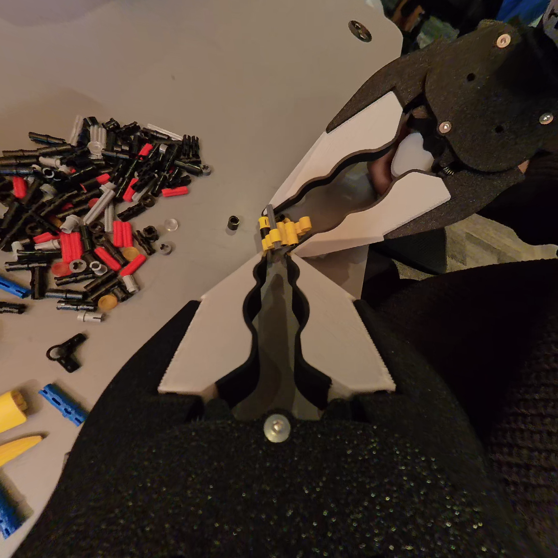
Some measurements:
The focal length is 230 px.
For my depth test, please say which of the surface at [62, 60] and the surface at [523, 30] is the farther object.
=> The surface at [62, 60].
For my depth test, please say which of the surface at [6, 45] and the surface at [104, 380] is the farther object.
=> The surface at [6, 45].
For my depth test, please say which of the surface at [53, 58] and the surface at [18, 462] is the farther object.
=> The surface at [53, 58].
How far are the surface at [523, 30] and the surface at [104, 380] from each other?
=> 0.270 m.
Measure the straight-line distance from the surface at [53, 58] to the surface at [18, 462].
=> 0.236 m.
